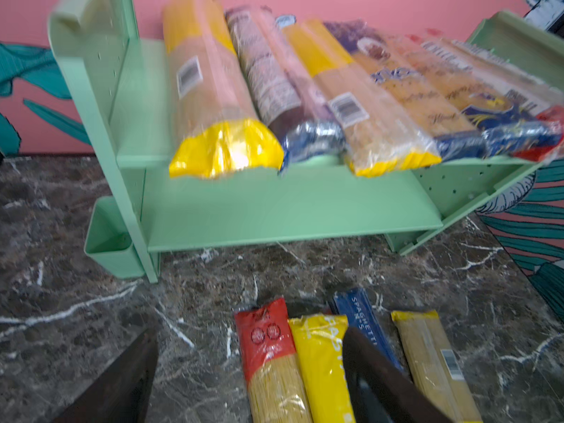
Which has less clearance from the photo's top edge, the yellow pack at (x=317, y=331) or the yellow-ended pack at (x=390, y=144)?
the yellow-ended pack

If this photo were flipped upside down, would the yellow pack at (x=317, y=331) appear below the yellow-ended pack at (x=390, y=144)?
no

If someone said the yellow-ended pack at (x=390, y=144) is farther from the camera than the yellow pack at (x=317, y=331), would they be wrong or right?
wrong

